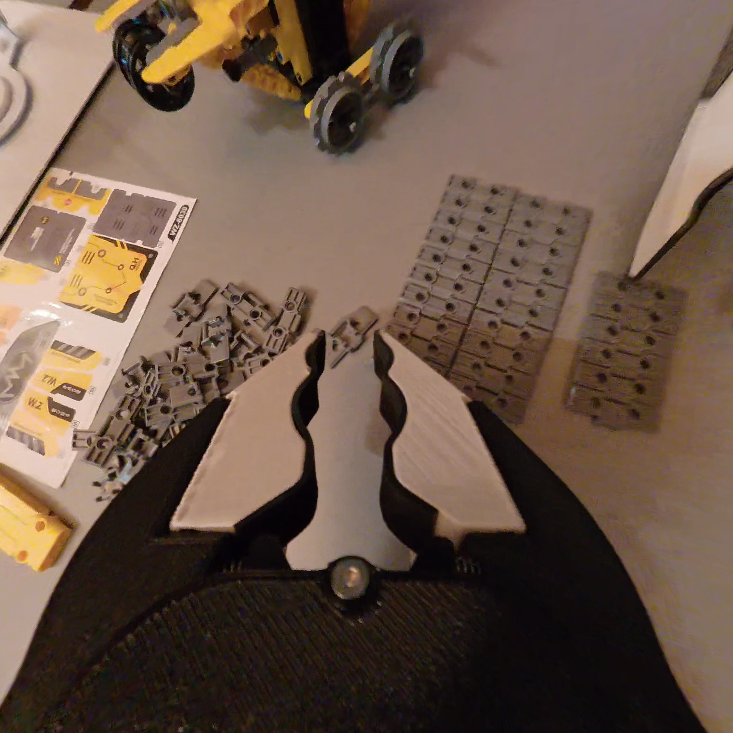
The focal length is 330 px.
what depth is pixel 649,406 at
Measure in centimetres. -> 15.9 centimetres
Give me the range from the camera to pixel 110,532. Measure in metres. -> 0.060 metres
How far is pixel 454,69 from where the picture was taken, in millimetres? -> 219 millimetres
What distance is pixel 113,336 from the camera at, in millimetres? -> 200 millimetres
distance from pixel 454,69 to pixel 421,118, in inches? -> 1.6 inches
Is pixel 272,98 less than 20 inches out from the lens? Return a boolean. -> true
